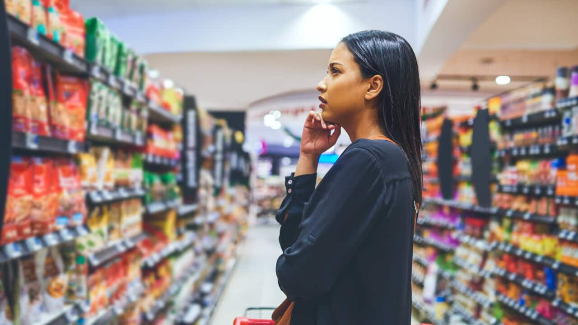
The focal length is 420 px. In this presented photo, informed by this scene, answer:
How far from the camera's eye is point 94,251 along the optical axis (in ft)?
7.86

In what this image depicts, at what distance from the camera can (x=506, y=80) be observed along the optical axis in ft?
21.9

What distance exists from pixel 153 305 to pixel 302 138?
2828 mm

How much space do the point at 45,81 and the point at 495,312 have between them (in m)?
4.67

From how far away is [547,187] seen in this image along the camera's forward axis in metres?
3.71

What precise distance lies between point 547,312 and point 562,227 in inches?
31.5

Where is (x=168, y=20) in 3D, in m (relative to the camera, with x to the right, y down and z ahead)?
(-1.72, -2.02, 5.99)

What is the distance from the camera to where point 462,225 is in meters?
5.38

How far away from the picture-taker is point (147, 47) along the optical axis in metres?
6.03

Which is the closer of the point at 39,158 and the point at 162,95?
the point at 39,158

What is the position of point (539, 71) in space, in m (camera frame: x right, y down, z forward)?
(4.91, -1.77, 8.26)

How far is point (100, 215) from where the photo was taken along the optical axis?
8.34 feet

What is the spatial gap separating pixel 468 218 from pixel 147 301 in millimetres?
3855

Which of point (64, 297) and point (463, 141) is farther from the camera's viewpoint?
point (463, 141)

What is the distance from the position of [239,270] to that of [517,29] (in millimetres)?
5254

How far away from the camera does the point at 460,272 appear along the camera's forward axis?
543 centimetres

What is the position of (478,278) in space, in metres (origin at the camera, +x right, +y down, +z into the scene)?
(2.23, 1.36, 4.96)

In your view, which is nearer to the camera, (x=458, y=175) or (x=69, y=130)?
(x=69, y=130)

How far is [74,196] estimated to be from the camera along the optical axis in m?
2.08

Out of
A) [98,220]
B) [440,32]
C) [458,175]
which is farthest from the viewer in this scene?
[458,175]

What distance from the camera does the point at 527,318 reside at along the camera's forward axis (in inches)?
169

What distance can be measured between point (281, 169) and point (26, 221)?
831 inches

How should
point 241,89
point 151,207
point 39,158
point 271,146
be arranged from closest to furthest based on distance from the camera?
point 39,158 < point 151,207 < point 241,89 < point 271,146
